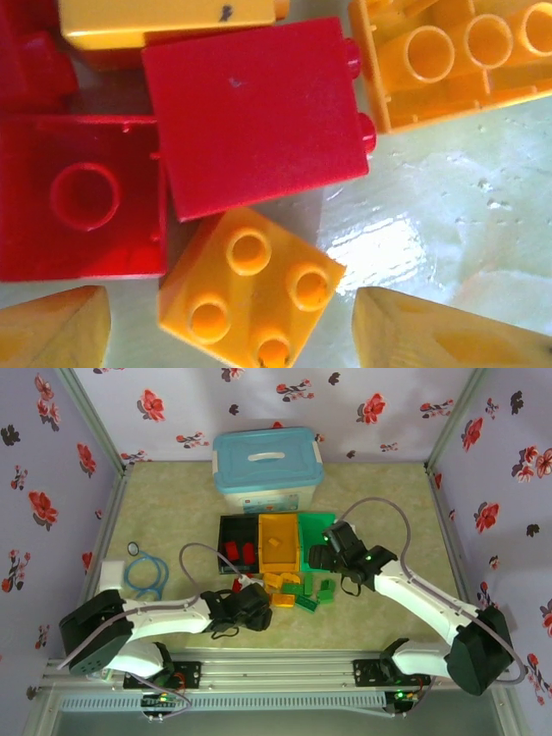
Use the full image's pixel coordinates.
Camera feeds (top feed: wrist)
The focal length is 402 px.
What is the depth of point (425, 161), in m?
0.11
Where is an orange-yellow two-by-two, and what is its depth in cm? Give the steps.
Pixel: (246, 296)
Endpoints: (209, 354), (281, 228)
Size in the image = sqrt((281 - 209)^2 + (354 - 228)^2) = 145 px
Physical size ≈ 3.1 cm
Depth = focal length * physical size / size in the image = 402 * 3.1 / 145 = 8.6 cm
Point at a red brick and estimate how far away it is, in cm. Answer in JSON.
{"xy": [80, 198], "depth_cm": 7.9}
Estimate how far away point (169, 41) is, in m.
0.08
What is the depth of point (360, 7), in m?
0.09
